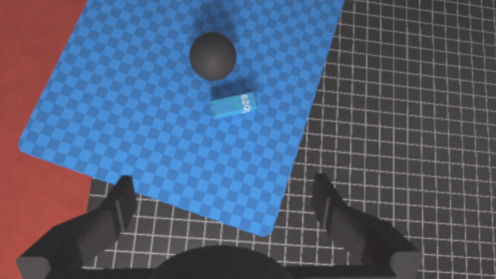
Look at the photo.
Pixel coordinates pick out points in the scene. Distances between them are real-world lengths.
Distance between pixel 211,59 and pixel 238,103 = 6.1 centimeters
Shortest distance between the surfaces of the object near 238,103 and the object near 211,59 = 2.2 centimeters
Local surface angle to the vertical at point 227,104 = 90 degrees
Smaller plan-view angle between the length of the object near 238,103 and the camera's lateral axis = 14 degrees
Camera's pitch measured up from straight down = 11 degrees
